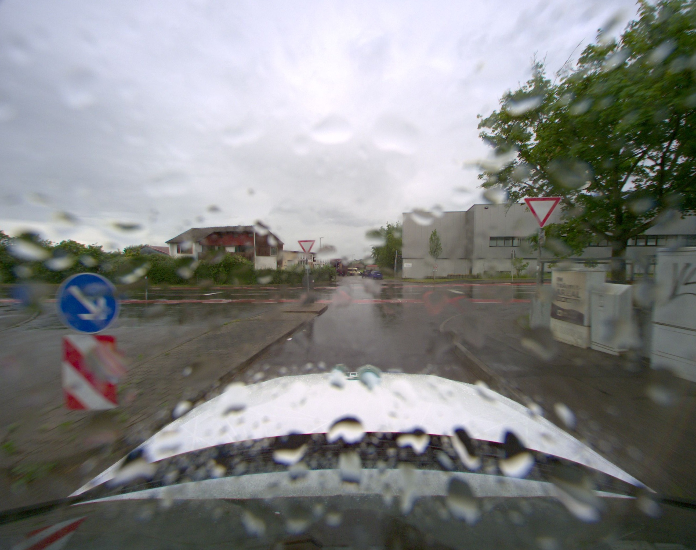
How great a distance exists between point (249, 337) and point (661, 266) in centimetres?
712

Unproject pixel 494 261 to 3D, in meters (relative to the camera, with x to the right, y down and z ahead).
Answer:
(19.63, -1.70, 36.16)

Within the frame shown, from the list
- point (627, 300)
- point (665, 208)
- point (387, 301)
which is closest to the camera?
point (627, 300)

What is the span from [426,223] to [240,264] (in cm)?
2874

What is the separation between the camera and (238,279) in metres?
30.4

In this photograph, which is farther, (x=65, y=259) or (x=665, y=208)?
(x=65, y=259)

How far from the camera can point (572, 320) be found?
473 cm

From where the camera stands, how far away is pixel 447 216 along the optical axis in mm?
41730

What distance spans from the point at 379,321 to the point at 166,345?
6.38 metres

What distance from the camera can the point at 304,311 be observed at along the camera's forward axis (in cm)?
1049

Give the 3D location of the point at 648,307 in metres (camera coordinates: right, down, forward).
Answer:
(4.06, 0.47, 3.57)

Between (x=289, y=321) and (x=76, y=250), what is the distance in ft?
140

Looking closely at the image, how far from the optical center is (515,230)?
3529 cm

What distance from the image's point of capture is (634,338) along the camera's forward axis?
4.06m

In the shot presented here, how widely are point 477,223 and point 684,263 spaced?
36.3 meters

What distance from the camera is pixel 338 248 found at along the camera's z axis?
12.4 m

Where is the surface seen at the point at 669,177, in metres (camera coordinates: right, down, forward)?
(8.55, -2.57, 7.04)

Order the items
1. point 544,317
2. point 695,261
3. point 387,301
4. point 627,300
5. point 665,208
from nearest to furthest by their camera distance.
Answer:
point 695,261 < point 627,300 < point 544,317 < point 665,208 < point 387,301

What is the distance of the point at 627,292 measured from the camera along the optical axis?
13.2 ft

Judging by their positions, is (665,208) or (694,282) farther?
(665,208)

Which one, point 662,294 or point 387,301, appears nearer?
point 662,294

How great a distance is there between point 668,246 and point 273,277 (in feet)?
100

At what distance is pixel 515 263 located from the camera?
1184 inches
